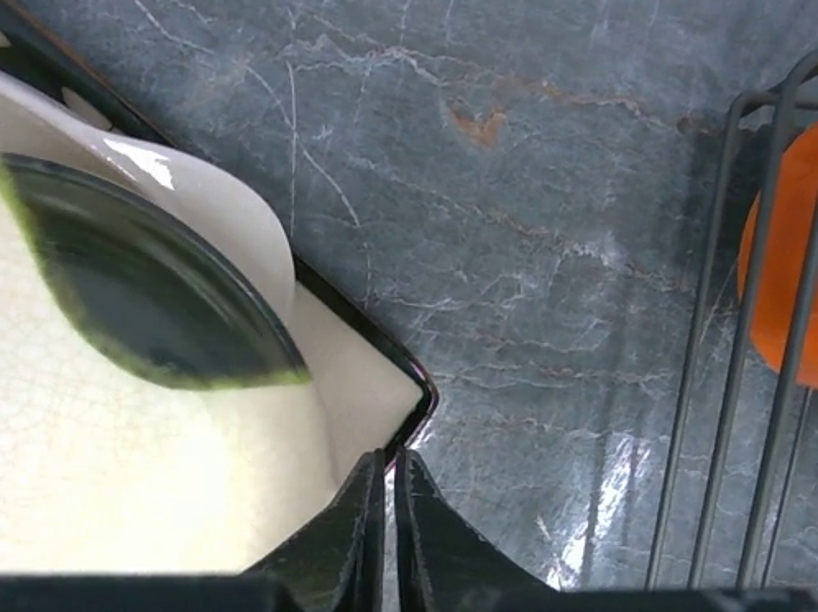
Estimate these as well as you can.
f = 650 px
Keeping the cream brown-rimmed plate at pixel x=89, y=401 still, would the gripper need to go left to be in line with it?
(A) No
(B) Yes
B

After the gripper moves 6 centimeters in its pointing direction, are the fingertips short of the point level with the cream brown-rimmed plate at pixel x=89, y=401?
(A) No
(B) Yes
A

